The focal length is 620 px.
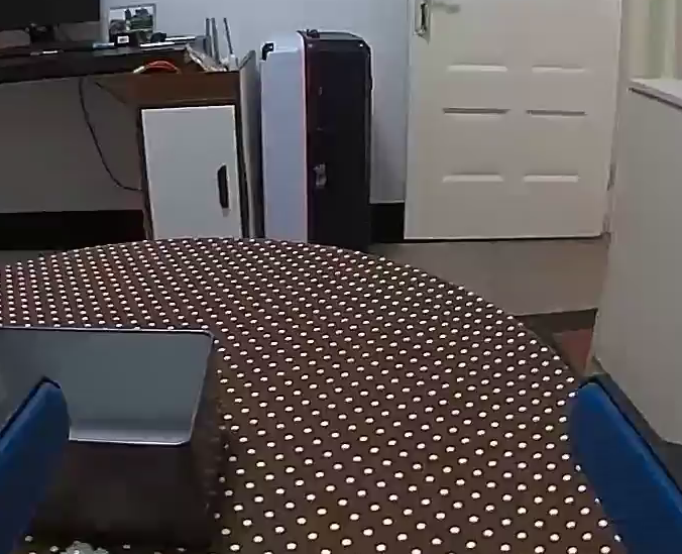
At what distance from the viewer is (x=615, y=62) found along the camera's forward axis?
6.942 ft

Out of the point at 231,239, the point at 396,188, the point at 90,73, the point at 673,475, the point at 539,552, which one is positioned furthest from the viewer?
the point at 396,188

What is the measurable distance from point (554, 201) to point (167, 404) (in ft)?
7.555

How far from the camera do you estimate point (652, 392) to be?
121.8cm

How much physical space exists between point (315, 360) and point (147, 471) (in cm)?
19.0

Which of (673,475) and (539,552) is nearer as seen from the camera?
(673,475)

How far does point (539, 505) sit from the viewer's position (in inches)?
11.74

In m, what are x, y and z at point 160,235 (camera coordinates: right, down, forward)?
(-0.529, -0.116, 1.783)

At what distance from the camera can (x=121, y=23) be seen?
1.959 metres

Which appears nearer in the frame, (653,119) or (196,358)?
(196,358)

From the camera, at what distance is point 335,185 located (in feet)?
6.254

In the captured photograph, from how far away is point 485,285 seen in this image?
211.9 centimetres

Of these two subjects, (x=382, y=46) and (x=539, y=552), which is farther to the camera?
(x=382, y=46)

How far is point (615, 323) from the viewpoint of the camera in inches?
54.22

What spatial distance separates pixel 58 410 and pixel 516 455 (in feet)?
0.928

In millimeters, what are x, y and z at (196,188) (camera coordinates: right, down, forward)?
(-410, -248, 1724)

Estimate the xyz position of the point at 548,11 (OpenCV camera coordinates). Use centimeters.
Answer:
(76.5, -94.4, 202.9)

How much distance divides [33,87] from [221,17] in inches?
31.48

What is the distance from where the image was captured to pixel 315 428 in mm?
362

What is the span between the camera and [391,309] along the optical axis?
490 millimetres

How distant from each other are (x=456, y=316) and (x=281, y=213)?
1.498 m

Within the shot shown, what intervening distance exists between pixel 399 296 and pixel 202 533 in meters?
0.283

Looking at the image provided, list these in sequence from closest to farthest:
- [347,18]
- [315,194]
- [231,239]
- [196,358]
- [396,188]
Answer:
[196,358] < [231,239] < [315,194] < [347,18] < [396,188]
